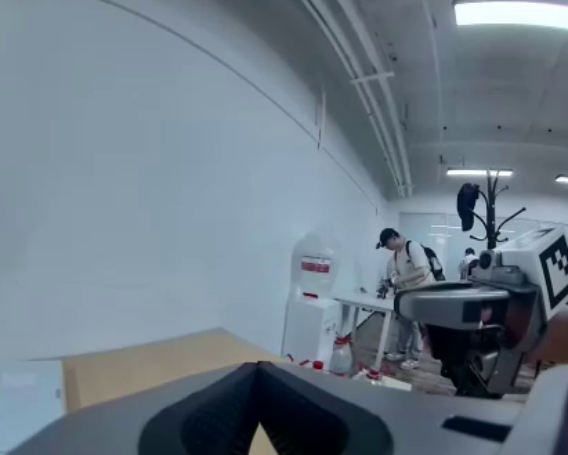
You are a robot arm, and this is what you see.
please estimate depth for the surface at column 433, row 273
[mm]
2077

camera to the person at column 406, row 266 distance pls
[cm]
224.0

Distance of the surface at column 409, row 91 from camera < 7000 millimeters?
yes

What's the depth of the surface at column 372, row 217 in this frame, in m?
3.535

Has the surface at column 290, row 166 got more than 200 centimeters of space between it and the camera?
no

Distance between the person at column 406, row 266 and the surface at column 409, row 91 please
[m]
2.567

